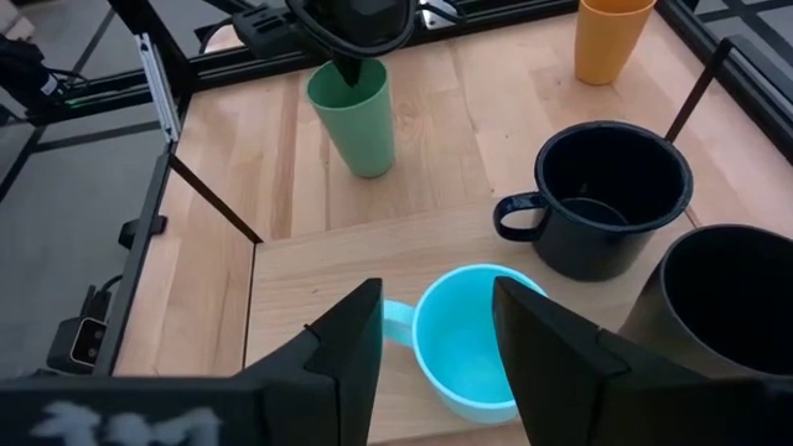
Would shifting the bright blue mug at pixel column 444, row 328 a little to the left in the picture bring it closer to the dark mug at pixel column 612, row 172 there? no
If someone denied that the bright blue mug at pixel column 444, row 328 is nearer the camera than the cup, would they be right or wrong? wrong
To start with the leftmost of the two items in the image, which should the arm pick up, the dark mug at pixel column 612, row 172 or the bright blue mug at pixel column 444, row 328? the bright blue mug
Adding atmospheric haze in post, where far objects fade toward gray, which of the bright blue mug at pixel column 444, row 328 or the cup would keep more of its original color? the bright blue mug
If the gripper swept sideways toward the cup, which of its sides, left or right, would the gripper reach last, as seen from the camera? left
